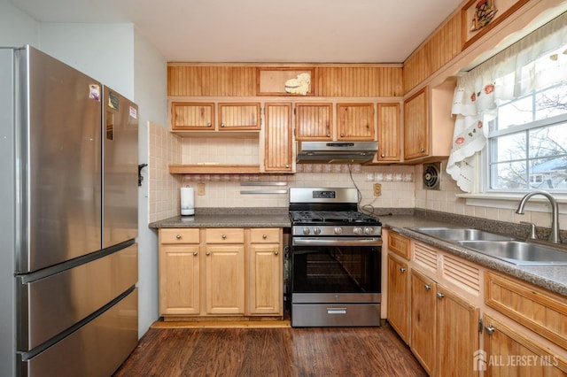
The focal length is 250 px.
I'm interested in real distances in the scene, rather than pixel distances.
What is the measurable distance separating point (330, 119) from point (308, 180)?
2.33ft

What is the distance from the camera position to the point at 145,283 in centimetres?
207

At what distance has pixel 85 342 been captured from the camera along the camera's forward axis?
4.48ft

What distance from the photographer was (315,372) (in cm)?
164

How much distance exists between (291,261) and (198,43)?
217 cm

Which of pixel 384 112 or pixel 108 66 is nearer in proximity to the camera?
pixel 108 66

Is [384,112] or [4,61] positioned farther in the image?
[384,112]

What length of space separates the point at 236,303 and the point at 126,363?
2.80 ft

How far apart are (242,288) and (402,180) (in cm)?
210

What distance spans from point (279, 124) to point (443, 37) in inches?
59.5

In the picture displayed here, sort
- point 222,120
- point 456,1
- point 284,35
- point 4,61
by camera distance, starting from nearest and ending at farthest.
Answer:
point 4,61, point 456,1, point 284,35, point 222,120

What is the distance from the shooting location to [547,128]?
1510mm

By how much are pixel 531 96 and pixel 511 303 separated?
1.41 metres

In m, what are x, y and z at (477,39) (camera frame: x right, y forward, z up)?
(1.25, 1.58, 0.96)

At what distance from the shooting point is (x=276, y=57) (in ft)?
7.88

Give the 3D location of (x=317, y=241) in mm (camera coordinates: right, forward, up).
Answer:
(296, 2129, -457)

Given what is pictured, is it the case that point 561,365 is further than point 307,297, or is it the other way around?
point 307,297

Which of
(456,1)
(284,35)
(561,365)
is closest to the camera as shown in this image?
(561,365)

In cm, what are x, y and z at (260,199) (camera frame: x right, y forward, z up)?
(-27, 281, -13)

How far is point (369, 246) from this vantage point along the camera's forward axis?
2.15 m

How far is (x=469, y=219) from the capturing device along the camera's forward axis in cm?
196

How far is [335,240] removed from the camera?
2.13 m

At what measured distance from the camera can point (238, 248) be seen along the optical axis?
2.20 m
